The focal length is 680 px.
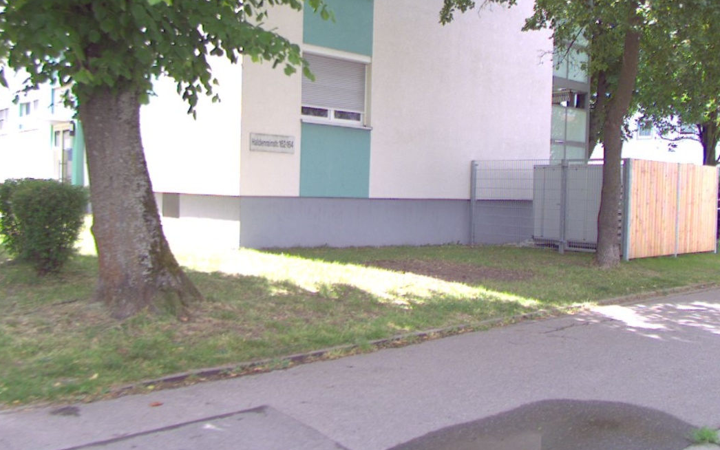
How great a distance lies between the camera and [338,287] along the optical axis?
8.65 m

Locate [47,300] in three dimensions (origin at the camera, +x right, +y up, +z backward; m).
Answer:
(-3.14, -0.73, -6.74)

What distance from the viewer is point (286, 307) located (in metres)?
7.18

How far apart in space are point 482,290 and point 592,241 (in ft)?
23.0

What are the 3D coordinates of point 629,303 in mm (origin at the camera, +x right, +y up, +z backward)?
(3487, -972, -9107)

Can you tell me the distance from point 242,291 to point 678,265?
8.72 metres

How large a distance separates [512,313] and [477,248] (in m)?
6.42

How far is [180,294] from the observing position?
6.43m

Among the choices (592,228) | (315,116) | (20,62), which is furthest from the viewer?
(592,228)

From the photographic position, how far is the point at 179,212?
13673 millimetres

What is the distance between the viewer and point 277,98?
40.1 feet

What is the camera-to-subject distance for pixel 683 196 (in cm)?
1471

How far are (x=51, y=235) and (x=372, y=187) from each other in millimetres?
7049

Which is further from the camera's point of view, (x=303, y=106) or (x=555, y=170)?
(x=555, y=170)

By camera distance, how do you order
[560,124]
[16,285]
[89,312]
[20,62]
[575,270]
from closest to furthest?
[20,62]
[89,312]
[16,285]
[575,270]
[560,124]

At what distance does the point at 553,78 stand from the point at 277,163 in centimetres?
903

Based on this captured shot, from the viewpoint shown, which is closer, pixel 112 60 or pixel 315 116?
pixel 112 60

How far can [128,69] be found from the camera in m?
5.35

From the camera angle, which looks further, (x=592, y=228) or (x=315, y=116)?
(x=592, y=228)

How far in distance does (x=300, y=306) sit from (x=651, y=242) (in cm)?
919

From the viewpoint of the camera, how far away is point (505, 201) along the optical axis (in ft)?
56.1

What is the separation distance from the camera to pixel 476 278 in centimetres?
991

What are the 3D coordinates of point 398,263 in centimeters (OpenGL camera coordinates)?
(61, -59, -1120)
